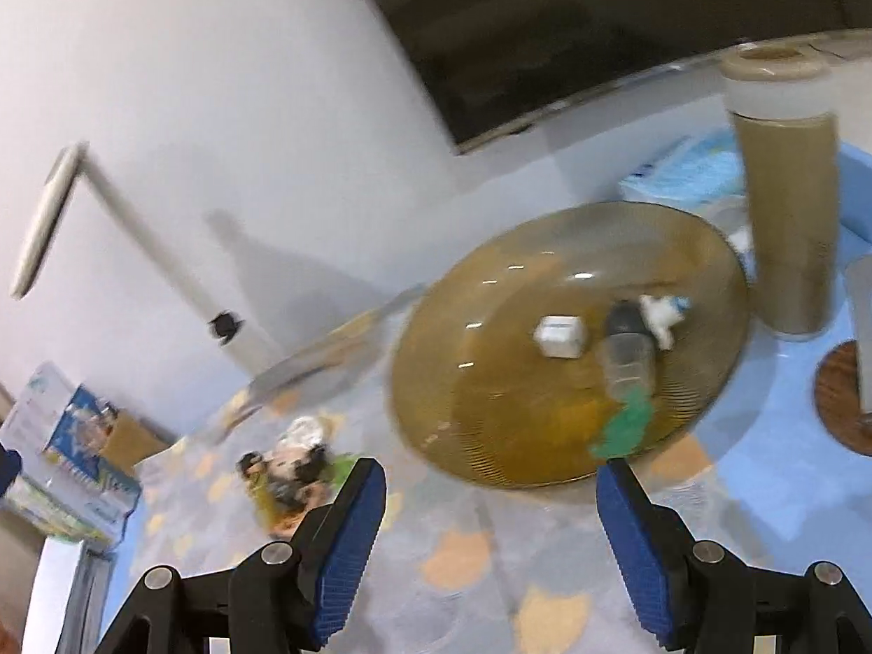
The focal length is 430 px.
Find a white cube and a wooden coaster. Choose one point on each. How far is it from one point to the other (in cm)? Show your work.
White cube: pixel (558, 337), depth ≈ 34.6 cm
Wooden coaster: pixel (854, 415), depth ≈ 20.3 cm
Offset across the image ≈ 18.9 cm
Depth offset = 34.6 - 20.3 = 14.3 cm
Distance = sqrt(offset across the image^2 + depth offset^2) = sqrt(18.9^2 + 14.3^2) = 23.7 cm
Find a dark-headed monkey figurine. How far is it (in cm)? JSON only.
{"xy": [302, 462], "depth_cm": 37.1}
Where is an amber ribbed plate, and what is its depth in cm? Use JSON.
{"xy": [483, 365], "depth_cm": 38.0}
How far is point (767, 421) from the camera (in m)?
0.242
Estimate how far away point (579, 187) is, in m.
0.490
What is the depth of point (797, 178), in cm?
18.0
